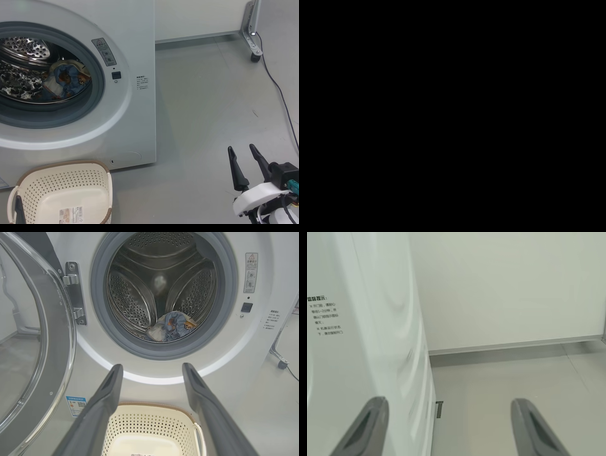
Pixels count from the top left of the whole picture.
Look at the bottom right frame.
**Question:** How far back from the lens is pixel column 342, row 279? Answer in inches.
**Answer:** 13.1 inches

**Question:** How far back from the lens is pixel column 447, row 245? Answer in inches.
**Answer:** 36.0 inches

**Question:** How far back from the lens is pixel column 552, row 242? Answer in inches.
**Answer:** 36.6 inches

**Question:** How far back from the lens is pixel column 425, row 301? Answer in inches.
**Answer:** 38.6 inches

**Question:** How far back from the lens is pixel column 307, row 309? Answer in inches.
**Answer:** 13.4 inches

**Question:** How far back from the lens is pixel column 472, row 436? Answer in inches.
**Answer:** 31.1 inches

